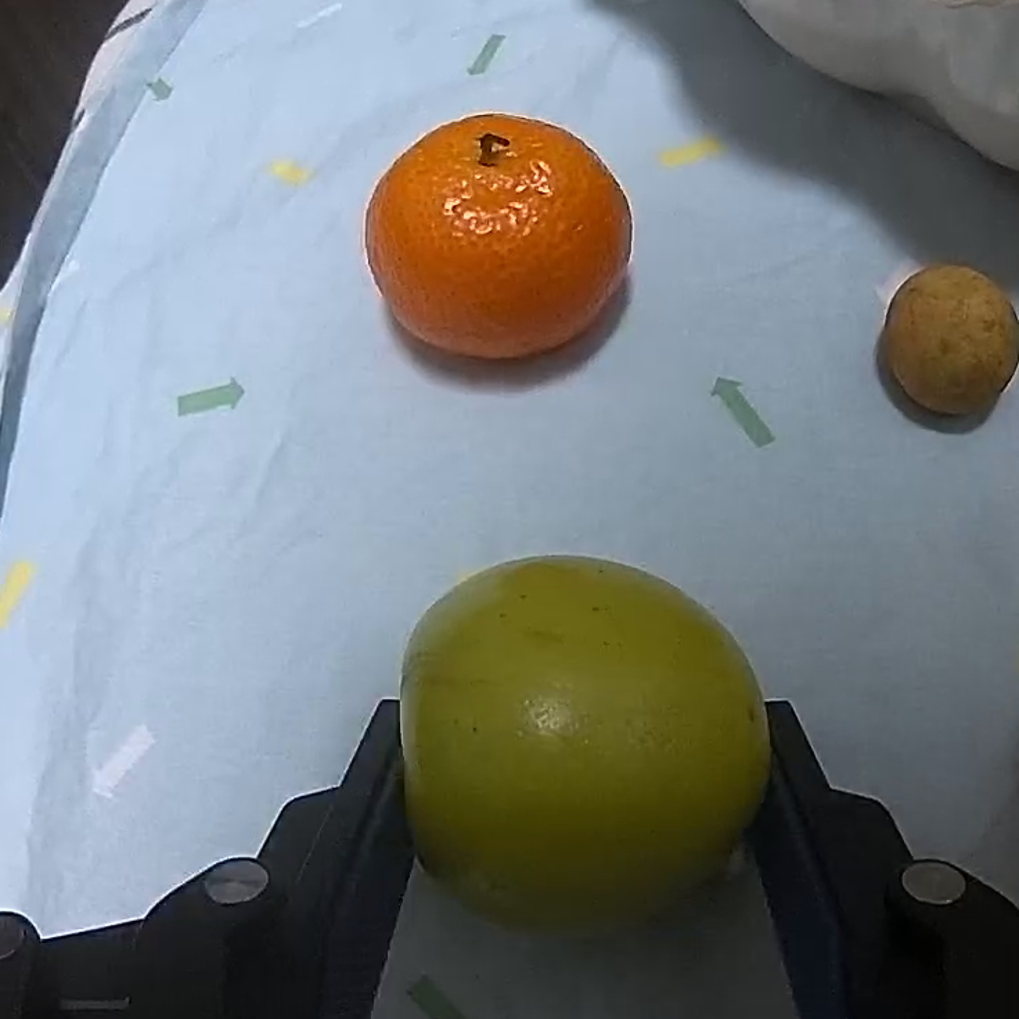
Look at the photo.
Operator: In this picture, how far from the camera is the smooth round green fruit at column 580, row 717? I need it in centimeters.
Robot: 8.4 cm
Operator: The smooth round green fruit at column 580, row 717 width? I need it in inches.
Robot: 1.6 in
